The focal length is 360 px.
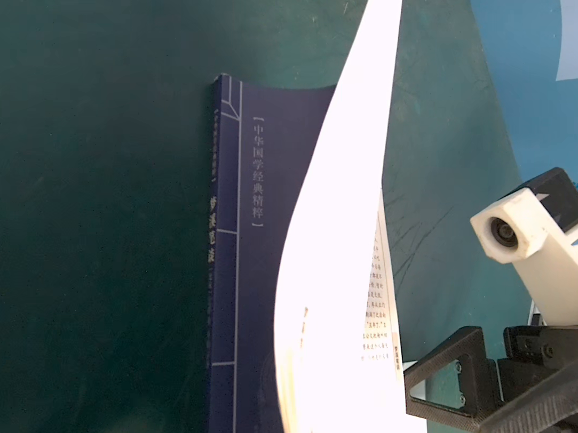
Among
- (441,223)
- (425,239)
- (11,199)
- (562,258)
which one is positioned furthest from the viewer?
(441,223)

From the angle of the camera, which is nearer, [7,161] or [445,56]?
[7,161]

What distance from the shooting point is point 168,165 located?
0.140 metres

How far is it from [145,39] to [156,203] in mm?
60

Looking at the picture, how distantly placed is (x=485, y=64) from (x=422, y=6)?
213mm

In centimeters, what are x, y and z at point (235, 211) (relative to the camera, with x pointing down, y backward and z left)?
(-0.1, -15.2, 2.2)

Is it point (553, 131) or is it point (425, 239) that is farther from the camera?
point (553, 131)

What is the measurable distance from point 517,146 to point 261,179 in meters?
0.581

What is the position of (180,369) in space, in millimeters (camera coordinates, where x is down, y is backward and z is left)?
(51, -130, 38)

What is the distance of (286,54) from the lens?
19.9 centimetres

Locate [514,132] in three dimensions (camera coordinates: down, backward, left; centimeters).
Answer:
(-13.0, -57.3, -37.5)

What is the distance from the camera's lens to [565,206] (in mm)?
180

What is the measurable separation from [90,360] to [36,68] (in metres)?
0.085

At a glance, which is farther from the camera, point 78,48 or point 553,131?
point 553,131

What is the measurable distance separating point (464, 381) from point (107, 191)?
0.233 meters

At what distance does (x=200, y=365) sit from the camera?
135 mm

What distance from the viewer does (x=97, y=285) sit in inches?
4.60

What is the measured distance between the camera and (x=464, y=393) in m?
0.227

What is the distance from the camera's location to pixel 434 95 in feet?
1.131

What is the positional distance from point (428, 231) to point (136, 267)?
9.21 inches

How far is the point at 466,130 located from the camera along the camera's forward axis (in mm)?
398

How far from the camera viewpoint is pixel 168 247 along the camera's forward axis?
0.440 ft

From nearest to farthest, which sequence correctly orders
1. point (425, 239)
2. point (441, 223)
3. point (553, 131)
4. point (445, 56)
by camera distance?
1. point (425, 239)
2. point (441, 223)
3. point (445, 56)
4. point (553, 131)
